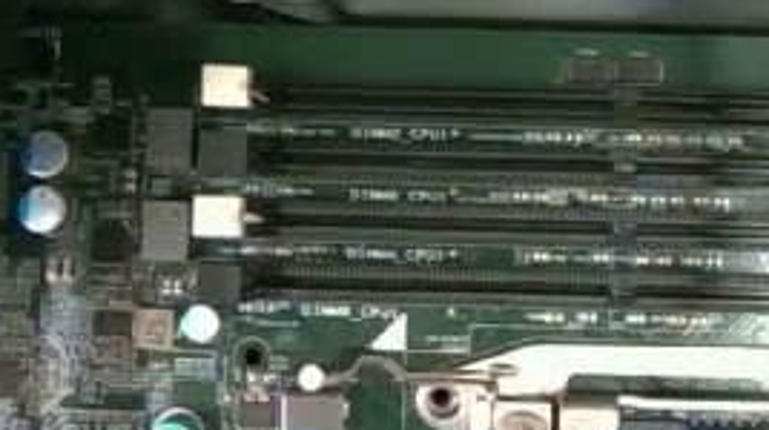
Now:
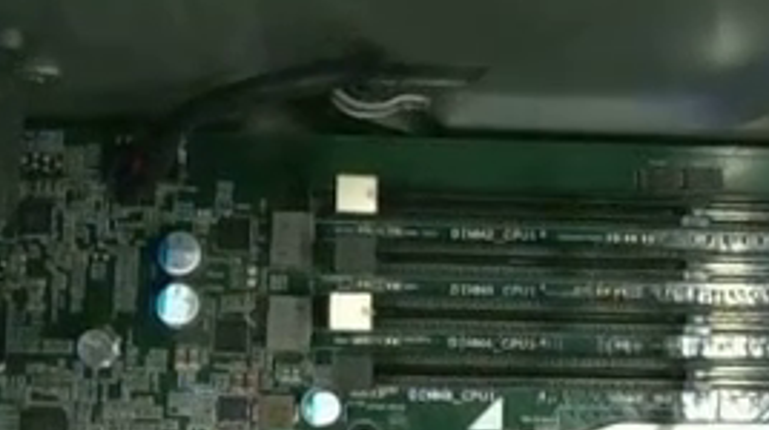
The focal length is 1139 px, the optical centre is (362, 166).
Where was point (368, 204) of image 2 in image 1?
[240, 98]
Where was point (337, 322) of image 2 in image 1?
[204, 228]
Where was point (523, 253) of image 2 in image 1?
[431, 154]
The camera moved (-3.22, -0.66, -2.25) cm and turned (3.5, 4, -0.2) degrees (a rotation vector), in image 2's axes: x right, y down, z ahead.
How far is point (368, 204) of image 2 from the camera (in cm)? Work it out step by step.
In image 1: (240, 98)
Lens distortion: small
With the camera's turn undone = (240, 98) rotated by (-3.5, -4, 0.2) degrees = (159, 167)
Shift in x = 159 - 368 = -209 px
Pixels from centre = 159 - 362 = -203 px
Depth = (focal length * move right - pixels from centre * move ahead) / shift = (1139 * (-3.22) - (-203) * (-2.25)) / (-209) = (-3667.58 - 456.75) / (-209) = -4124.33 / (-209) = 19.7 cm
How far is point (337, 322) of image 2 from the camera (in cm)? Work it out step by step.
In image 1: (204, 228)
Lens distortion: small
With the camera's turn undone = (204, 228) rotated by (-3.5, -4, 0.2) degrees = (121, 299)
Shift in x = 121 - 337 = -216 px
Pixels from centre = 121 - 362 = -241 px
Depth = (focal length * move right - pixels from centre * move ahead) / shift = (1139 * (-3.22) - (-241) * (-2.25)) / (-216) = (-3667.58 - 542.25) / (-216) = -4209.83 / (-216) = 19.5 cm
